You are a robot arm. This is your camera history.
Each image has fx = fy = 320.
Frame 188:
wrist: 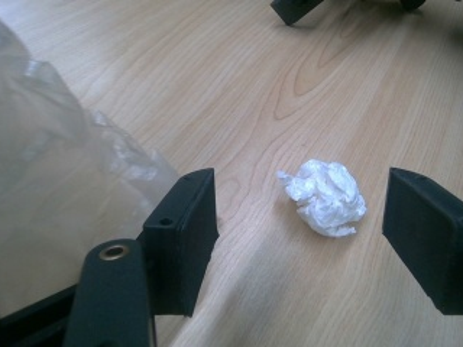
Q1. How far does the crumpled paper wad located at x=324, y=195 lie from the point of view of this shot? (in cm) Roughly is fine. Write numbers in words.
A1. fourteen centimetres

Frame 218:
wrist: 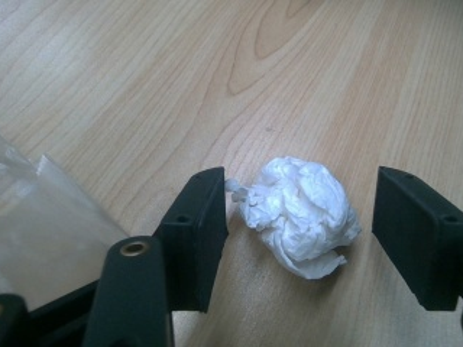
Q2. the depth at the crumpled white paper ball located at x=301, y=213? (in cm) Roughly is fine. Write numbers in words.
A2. nine centimetres

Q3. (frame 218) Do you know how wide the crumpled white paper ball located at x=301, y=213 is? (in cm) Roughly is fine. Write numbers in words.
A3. three centimetres

